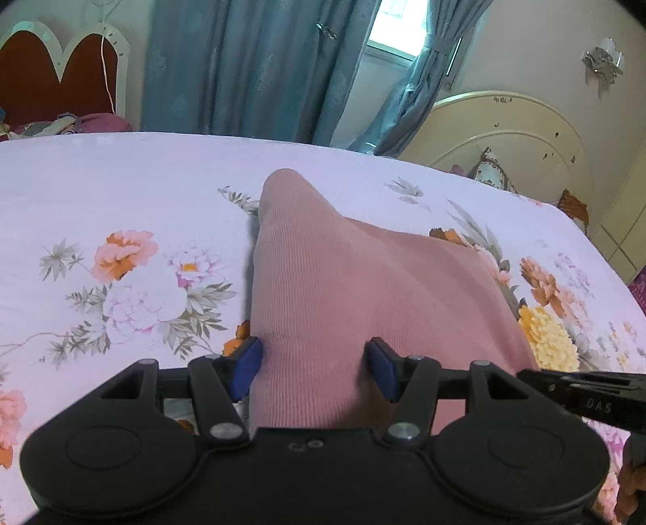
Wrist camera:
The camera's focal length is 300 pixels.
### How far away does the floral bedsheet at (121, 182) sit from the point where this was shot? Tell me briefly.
268 mm or so.

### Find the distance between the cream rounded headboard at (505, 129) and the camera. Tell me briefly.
The depth is 1177 mm.

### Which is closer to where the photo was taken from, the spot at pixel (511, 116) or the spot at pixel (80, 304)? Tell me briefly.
The spot at pixel (80, 304) sits closer.

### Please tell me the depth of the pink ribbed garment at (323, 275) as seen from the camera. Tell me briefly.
Its depth is about 169 mm.

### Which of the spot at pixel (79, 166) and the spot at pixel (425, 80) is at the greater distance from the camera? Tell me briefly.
The farther one is the spot at pixel (425, 80).

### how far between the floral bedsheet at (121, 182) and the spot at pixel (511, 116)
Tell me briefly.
They're about 1630 mm apart.

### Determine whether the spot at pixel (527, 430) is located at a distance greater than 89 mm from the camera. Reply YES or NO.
NO.

